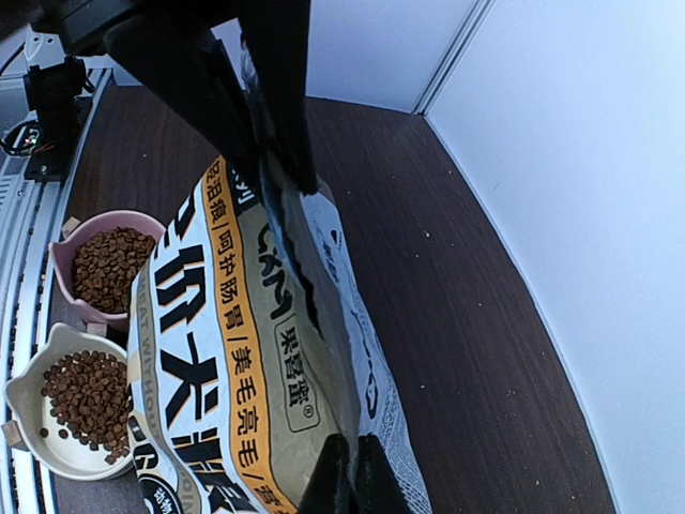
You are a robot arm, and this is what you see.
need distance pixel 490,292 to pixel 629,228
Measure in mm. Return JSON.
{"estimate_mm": 253}

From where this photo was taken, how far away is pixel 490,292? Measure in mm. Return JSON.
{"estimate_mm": 550}

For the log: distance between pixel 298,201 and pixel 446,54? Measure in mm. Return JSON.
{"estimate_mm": 812}

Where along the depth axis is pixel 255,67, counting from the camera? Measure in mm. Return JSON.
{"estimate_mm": 88}

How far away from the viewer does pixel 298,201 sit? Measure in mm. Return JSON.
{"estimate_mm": 114}

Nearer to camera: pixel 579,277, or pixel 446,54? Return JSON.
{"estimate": "pixel 579,277"}

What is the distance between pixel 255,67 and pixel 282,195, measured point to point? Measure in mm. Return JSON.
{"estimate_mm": 40}

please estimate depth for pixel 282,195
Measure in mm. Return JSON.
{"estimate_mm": 110}

